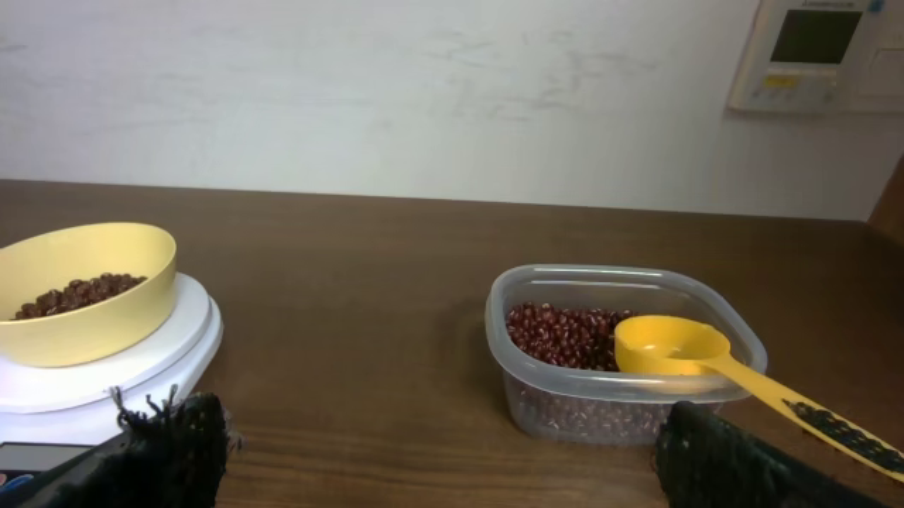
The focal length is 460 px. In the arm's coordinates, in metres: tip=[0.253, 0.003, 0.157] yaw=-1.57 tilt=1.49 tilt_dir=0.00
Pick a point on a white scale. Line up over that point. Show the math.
White scale: pixel (58, 409)
Where the gripper would land: below the image
Error right in the image ≈ -0.225 m
Error up in the image ≈ 0.118 m
Image right, in the arm's axes = (cos(yaw), sin(yaw)) = (cos(-1.57), sin(-1.57)) = (0.001, -1.000)
Image up, in the arm's axes = (-sin(yaw), cos(yaw)) = (1.000, 0.001)
Move = error right × image right + error up × image up = -0.225 × (0.001, -1.000) + 0.118 × (1.000, 0.001) = (0.118, 0.225) m
Target = tip + move = (0.253, 0.003) + (0.118, 0.225) = (0.371, 0.228) m
Length of the move = √(0.118² + 0.225²) = 0.254 m
Already lined up (within 0.02 m)? 0.254 ≥ 0.02, so no
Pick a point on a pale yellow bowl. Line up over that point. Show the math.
Pale yellow bowl: pixel (74, 337)
Where the gripper would land: below the image
Error right in the image ≈ -0.214 m
Error up in the image ≈ 0.135 m
Image right, in the arm's axes = (cos(yaw), sin(yaw)) = (cos(-1.57), sin(-1.57)) = (0.001, -1.000)
Image up, in the arm's axes = (-sin(yaw), cos(yaw)) = (1.000, 0.001)
Move = error right × image right + error up × image up = -0.214 × (0.001, -1.000) + 0.135 × (1.000, 0.001) = (0.135, 0.214) m
Target = tip + move = (0.253, 0.003) + (0.135, 0.214) = (0.388, 0.217) m
Length of the move = √(0.135² + 0.214²) = 0.253 m
Already lined up (within 0.02 m)? 0.253 ≥ 0.02, so no
